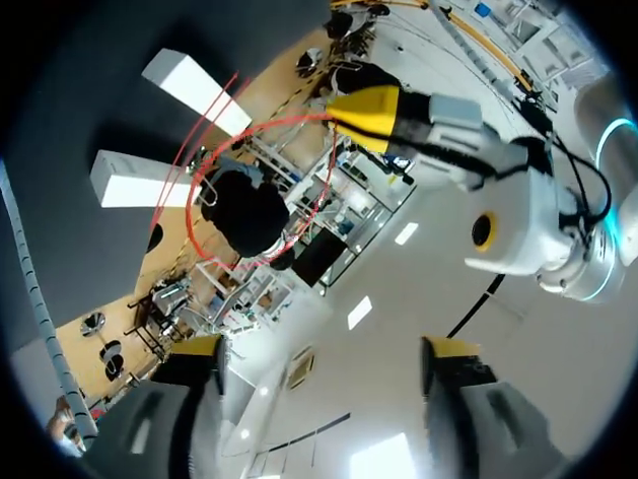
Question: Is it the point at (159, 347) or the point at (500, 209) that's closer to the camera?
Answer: point at (500, 209)

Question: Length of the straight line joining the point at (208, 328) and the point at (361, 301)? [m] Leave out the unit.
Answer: 2.83

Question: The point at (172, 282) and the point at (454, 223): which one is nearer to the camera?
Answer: point at (172, 282)

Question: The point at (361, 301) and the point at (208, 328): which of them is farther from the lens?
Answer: point at (361, 301)

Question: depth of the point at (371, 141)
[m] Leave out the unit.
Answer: 0.14

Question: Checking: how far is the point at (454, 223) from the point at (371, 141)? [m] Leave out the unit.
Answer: 3.50

